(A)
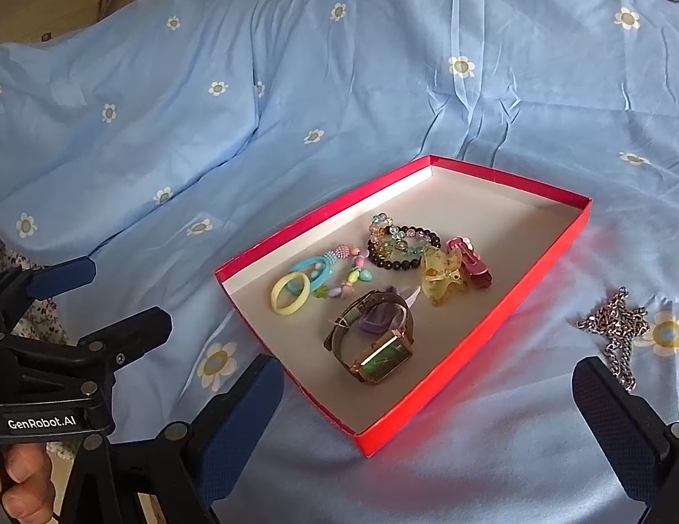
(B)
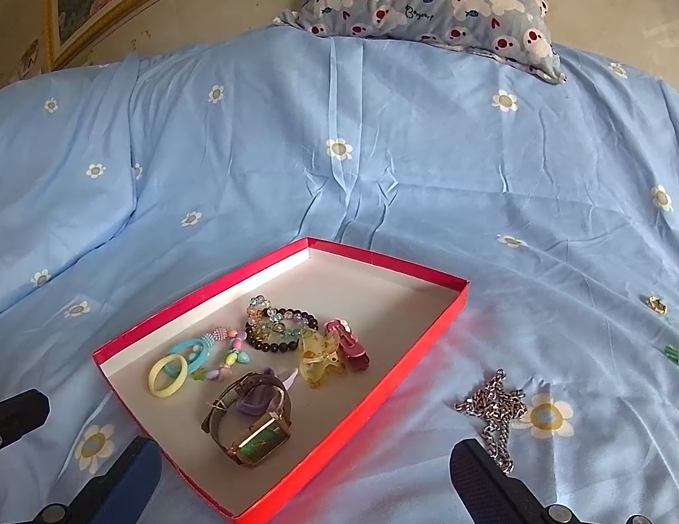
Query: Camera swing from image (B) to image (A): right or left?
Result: Left.
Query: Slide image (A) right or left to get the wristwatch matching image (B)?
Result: Left.
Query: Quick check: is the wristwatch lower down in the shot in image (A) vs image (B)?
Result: No.
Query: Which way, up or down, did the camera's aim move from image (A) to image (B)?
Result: Up.
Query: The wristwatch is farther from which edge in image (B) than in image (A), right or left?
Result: Right.
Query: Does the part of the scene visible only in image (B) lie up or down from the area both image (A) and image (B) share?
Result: Up.
